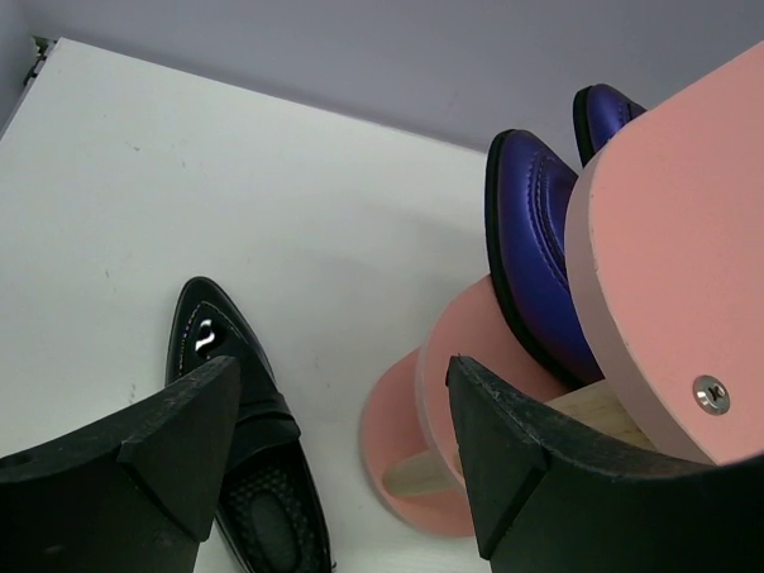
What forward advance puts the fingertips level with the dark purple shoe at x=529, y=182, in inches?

Roughly 7.6 in

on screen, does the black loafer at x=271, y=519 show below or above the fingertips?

Below

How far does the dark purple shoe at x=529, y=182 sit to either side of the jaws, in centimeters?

11.9 cm to the right

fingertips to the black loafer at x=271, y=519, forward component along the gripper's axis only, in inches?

Roughly 1.4 in

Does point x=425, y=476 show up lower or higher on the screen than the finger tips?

Lower

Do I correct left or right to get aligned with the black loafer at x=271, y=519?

Left

